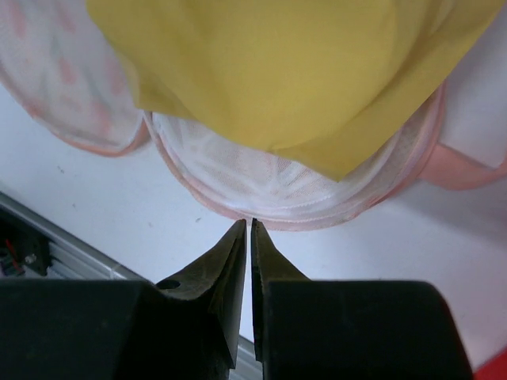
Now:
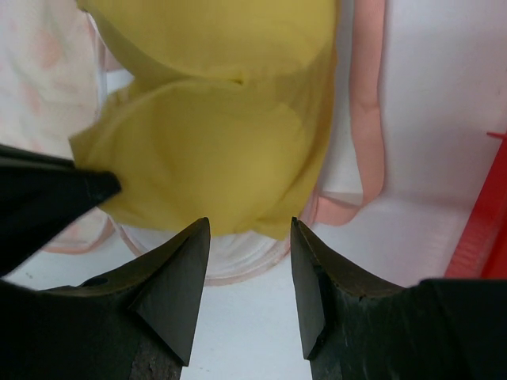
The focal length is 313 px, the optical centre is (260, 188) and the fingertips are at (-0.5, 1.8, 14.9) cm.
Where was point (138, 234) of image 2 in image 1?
[176, 145]
